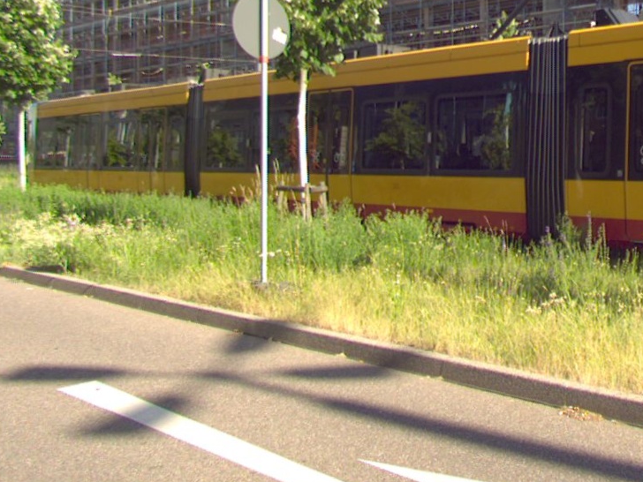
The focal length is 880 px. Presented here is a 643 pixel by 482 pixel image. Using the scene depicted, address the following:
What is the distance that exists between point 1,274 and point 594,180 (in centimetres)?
748

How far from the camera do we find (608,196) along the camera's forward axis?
11475 mm

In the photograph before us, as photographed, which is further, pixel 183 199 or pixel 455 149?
pixel 183 199

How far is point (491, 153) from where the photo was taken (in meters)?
13.4

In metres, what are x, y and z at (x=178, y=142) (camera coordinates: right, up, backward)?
(-3.34, 2.35, -22.40)

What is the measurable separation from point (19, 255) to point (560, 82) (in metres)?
7.57

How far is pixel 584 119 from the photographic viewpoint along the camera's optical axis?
11784 mm

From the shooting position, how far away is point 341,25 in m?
11.9

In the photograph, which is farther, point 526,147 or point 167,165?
point 167,165

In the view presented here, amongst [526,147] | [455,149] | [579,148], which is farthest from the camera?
[455,149]

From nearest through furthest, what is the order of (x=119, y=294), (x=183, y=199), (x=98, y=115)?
(x=119, y=294) → (x=183, y=199) → (x=98, y=115)

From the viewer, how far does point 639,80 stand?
11.0 meters

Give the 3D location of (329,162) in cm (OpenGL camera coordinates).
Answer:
(20, 143, -1685)

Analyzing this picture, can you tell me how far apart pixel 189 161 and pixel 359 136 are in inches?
226

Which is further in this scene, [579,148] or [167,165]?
[167,165]

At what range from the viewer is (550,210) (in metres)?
12.4

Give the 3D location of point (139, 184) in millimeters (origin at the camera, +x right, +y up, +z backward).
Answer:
(-4500, 1475, -23982)

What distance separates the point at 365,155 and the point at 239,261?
792cm

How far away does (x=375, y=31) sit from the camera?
12.3 meters

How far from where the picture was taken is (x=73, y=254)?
11204mm

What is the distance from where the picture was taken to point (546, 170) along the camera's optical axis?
41.2 ft

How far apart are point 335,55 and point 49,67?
30.4ft

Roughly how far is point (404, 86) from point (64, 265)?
6.61 meters
